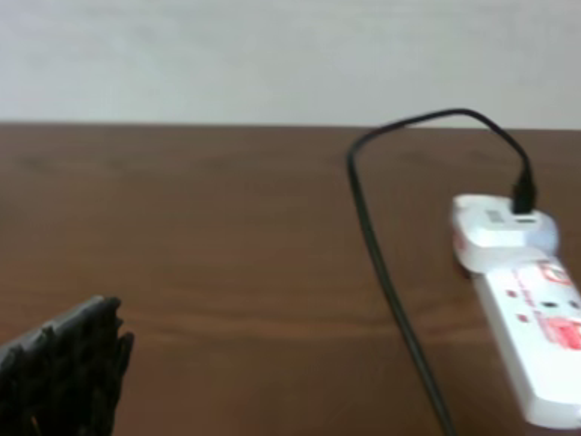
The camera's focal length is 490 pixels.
<question>Project the fingertip-to-white adapter seen at 542,320 vector onto the approach axis: how long is it?
A: 24.9 cm B: 16.8 cm</question>
<answer>B</answer>
<question>Do I correct left or right to get aligned with the white adapter seen at 542,320?
A: left B: right</question>
<answer>B</answer>
